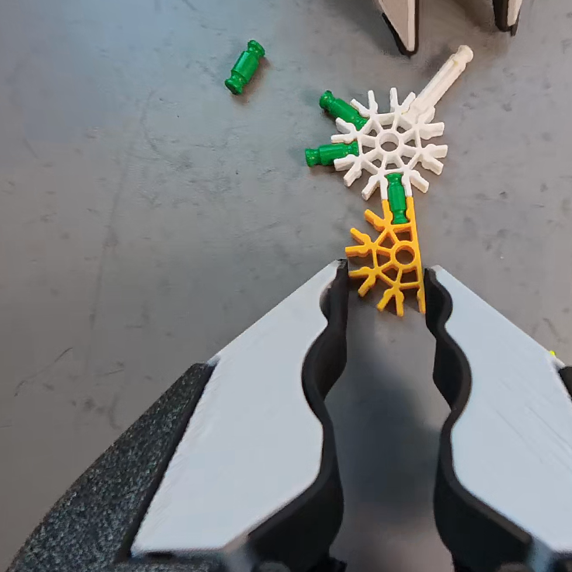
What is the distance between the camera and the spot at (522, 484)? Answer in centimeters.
About 6.3 centimeters.

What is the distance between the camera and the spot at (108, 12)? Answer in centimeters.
About 19.0 centimeters.

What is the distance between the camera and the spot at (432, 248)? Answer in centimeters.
About 15.1 centimeters.

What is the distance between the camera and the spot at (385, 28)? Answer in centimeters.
About 16.8 centimeters.

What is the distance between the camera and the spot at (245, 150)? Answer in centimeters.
About 17.0 centimeters.

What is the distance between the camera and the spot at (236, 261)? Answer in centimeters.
About 16.4 centimeters.

